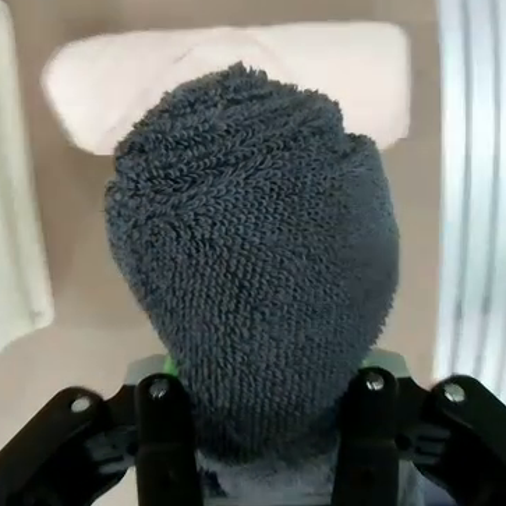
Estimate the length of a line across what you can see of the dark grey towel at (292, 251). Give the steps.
Real size: about 5.8 cm
Endpoints: (148, 316), (391, 207)
Size in pixels = sqrt((391 - 148)^2 + (316 - 207)^2) = 266 px
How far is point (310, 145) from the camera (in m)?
0.105
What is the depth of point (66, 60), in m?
0.296
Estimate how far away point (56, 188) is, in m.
0.376
